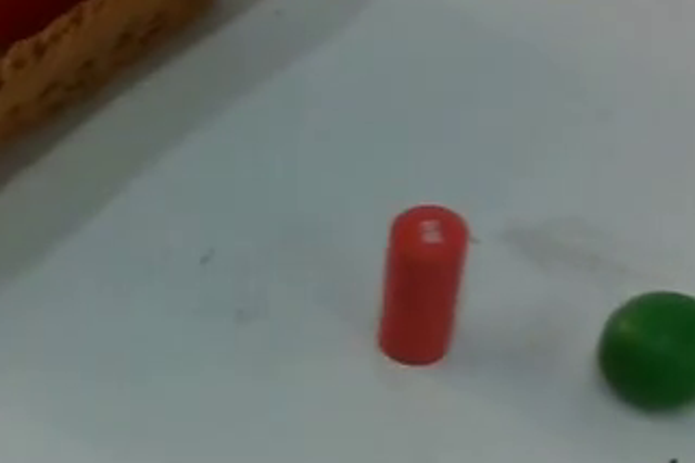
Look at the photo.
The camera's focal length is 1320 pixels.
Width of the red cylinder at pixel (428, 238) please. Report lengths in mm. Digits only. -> 26
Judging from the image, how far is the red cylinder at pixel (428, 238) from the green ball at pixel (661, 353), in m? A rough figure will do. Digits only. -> 0.09
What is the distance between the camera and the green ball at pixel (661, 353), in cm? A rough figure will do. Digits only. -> 47
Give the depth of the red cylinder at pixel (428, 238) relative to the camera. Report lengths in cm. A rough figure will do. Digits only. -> 47
